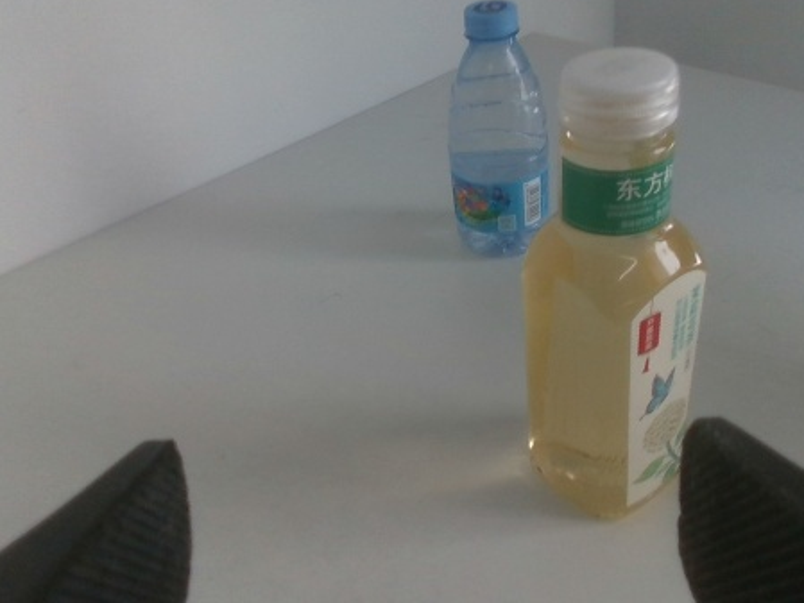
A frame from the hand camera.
1. How far does the printed label at (663, 328) sit from the gripper fingertips in cm? Answer in JSON.
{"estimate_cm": 20.2}
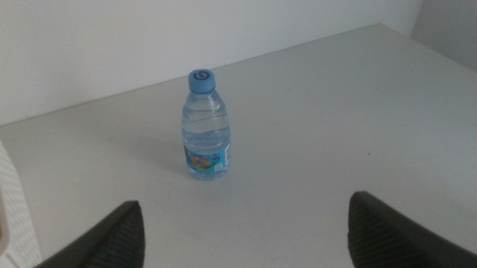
2. How far does the printed label sit from the gripper fingertips in cm? Answer in JSON.
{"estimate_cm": 33.6}
